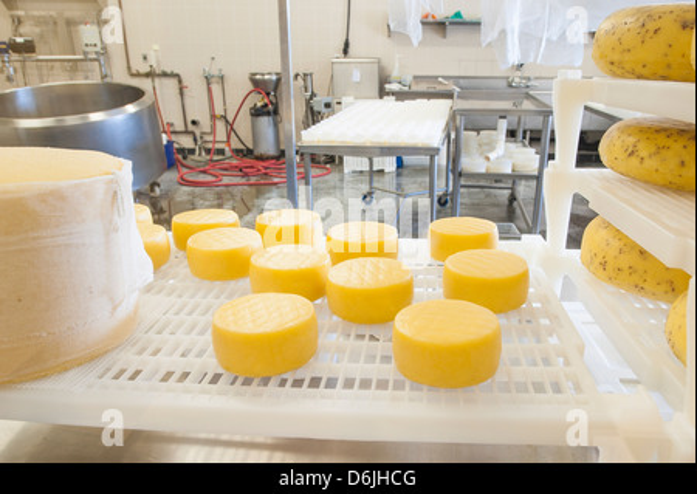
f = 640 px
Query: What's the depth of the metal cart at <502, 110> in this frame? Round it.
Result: 4.5m.
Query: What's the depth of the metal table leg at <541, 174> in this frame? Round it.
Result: 4.6m.
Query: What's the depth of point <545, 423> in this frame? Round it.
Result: 1.8m.
